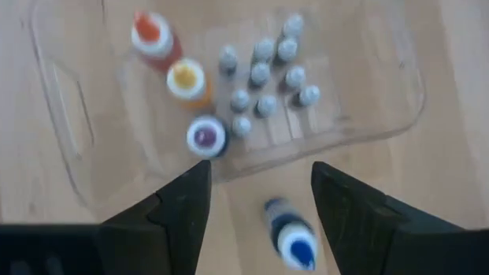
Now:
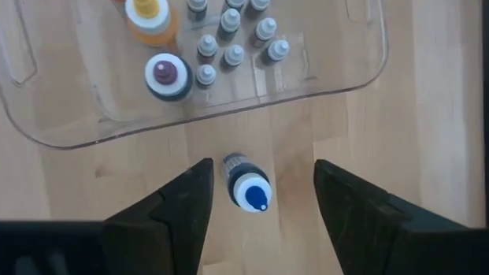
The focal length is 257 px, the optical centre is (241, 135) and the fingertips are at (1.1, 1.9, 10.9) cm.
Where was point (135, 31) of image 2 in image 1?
[177, 99]
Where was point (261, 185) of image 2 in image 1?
[306, 240]
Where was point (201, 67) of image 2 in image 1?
[236, 119]
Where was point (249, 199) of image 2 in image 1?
[295, 254]
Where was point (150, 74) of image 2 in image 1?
[191, 139]
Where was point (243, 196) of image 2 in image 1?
[289, 250]
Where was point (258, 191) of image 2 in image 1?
[303, 247]
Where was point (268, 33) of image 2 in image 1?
[297, 82]
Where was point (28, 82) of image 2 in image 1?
[88, 154]
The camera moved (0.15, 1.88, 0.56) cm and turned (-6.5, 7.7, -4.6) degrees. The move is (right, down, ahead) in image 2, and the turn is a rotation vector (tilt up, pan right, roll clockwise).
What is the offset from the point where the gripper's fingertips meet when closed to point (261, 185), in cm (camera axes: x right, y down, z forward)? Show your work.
In image 1: (306, 240)
Lens distortion: small
Without the rotation = (306, 240) rotated by (6.5, -7.7, 4.6) degrees = (262, 209)
Disparity in y = 209 - 185 = 24 px
Pixels from centre = 209 - 135 = 74 px
Depth = (focal length · move down - pixels from centre · move ahead) / disparity = (257 · 1.88 - 74 · 0.56) / 24 = (483.16 - 41.44) / 24 = 441.72 / 24 = 18.4 cm
Right of the camera = (x - centre x) · depth / focal length = (261 - 241) · 18.4 / 257 = 1.4 cm
Down from the camera = (y - centre y) · depth / focal length = (185 - 135) · 18.4 / 257 = 3.6 cm
From the fingertips = (right, down, depth) - fingertips = (1.4, 3.6, 18.4) - (1.1, 1.9, 10.9) = (0.3, 1.7, 7.5) cm
Between the fingers? no
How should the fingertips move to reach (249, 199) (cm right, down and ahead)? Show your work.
In image 1: (295, 254)
Lens distortion: small
Without the rotation = (295, 254) rotated by (6.5, -7.7, 4.6) degrees = (250, 221)
Disparity in y = 221 - 199 = 22 px
Pixels from centre = 221 - 135 = 86 px
Depth = (focal length · move down - pixels from centre · move ahead) / disparity = (257 · 1.88 - 86 · 0.56) / 22 = (483.16 - 48.16) / 22 = 435 / 22 = 19.8 cm
Right of the camera = (x - centre x) · depth / focal length = (249 - 241) · 19.8 / 257 = 0.6 cm
Down from the camera = (y - centre y) · depth / focal length = (199 - 135) · 19.8 / 257 = 4.9 cm
From the fingertips = (right, down, depth) - fingertips = (0.6, 4.9, 19.8) - (1.1, 1.9, 10.9) = (-0.5, 3.0, 8.9) cm
Between the fingers? no
